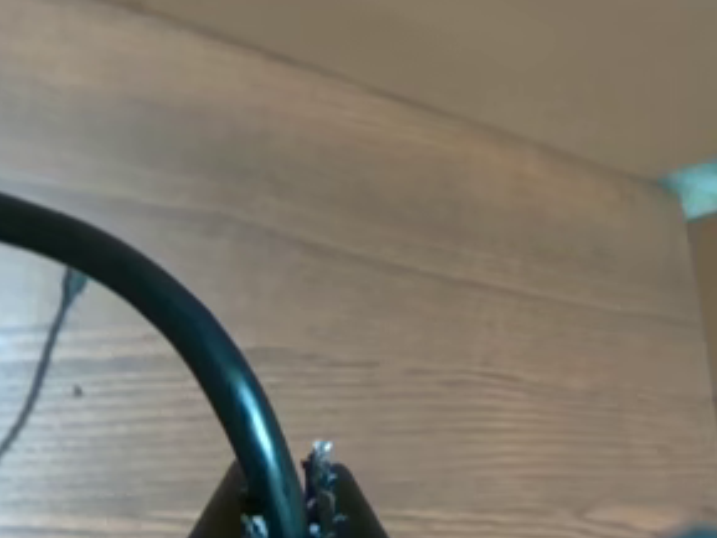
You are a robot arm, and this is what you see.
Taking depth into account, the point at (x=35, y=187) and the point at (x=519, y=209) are 496 millimeters apart.
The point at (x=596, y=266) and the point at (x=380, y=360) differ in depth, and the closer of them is the point at (x=380, y=360).
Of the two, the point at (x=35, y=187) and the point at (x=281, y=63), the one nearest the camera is the point at (x=35, y=187).
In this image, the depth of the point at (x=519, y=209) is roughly 847 millimeters.
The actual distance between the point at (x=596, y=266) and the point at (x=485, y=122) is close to 208 millimeters.
